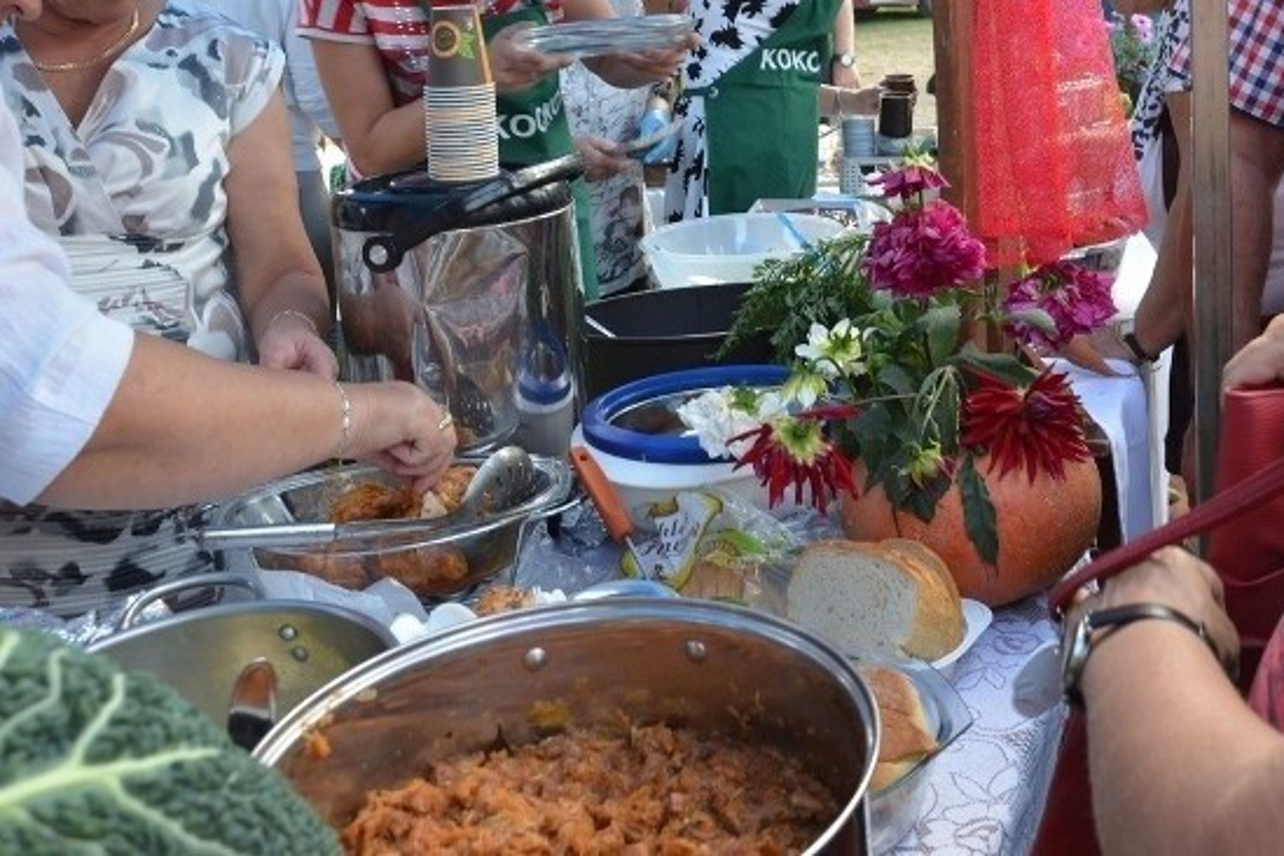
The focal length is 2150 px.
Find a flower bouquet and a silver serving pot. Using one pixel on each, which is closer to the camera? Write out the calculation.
Flower bouquet: at (917, 363), depth ≈ 185.1 cm
Silver serving pot: at (244, 651), depth ≈ 158.5 cm
Depths: 158.5 < 185.1
Closer: silver serving pot
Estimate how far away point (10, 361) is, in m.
1.495
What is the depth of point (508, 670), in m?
1.523
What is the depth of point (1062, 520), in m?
1.823
